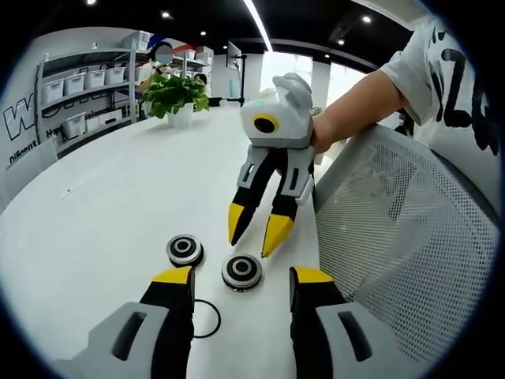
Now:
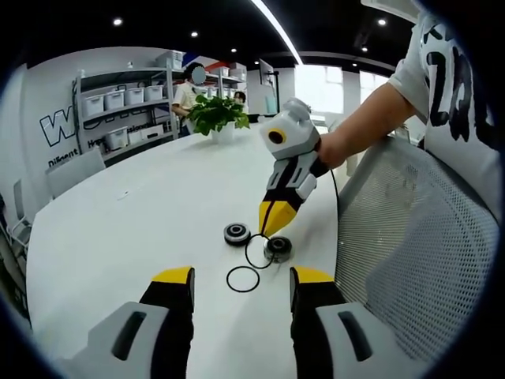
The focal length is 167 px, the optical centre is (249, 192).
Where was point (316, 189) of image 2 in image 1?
hidden
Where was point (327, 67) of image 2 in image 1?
[298, 56]
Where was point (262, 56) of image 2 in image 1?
[232, 40]
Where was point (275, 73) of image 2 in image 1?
[243, 57]
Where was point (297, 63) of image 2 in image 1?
[266, 50]
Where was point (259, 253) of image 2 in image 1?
[217, 280]
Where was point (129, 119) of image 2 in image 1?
[88, 104]
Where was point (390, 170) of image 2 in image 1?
[383, 164]
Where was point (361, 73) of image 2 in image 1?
[333, 64]
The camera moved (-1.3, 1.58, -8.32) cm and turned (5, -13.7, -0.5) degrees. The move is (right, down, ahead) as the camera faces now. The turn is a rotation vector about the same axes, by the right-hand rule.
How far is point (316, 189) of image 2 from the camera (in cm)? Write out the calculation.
In image 1: hidden, so can't triangulate
Depth ≈ 41.3 cm
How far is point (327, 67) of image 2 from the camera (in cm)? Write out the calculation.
In image 1: (298, 56)
Lens distortion: too large to triangulate
Depth ≈ 383.7 cm
